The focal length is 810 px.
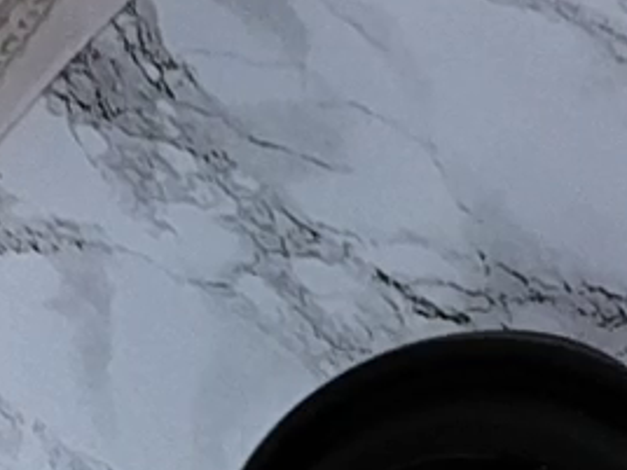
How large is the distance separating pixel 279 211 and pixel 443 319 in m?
0.058

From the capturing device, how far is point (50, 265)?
0.248 meters

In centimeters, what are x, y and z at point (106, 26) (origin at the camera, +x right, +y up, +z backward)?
(-6.8, 6.7, -25.2)

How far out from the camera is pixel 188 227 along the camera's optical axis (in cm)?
24.3

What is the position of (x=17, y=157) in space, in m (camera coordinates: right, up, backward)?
(-0.097, 0.024, -0.253)

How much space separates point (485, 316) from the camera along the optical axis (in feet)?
0.751

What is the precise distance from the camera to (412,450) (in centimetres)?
11.5

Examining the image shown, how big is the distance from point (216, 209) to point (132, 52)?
0.192 ft

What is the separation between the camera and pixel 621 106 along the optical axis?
0.750ft

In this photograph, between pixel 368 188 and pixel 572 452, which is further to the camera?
pixel 368 188

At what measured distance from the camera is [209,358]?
0.784ft

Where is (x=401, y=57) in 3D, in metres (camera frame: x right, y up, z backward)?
(0.026, 0.054, -0.238)

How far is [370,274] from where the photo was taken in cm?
23.5

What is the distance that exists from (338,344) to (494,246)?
0.054 metres

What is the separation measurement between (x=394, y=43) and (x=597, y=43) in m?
0.063

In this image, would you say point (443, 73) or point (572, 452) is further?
point (443, 73)

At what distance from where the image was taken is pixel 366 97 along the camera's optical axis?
0.783 feet

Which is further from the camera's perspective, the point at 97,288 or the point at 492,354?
the point at 97,288

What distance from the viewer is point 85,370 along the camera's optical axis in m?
0.244

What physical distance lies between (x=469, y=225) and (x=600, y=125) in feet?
0.165
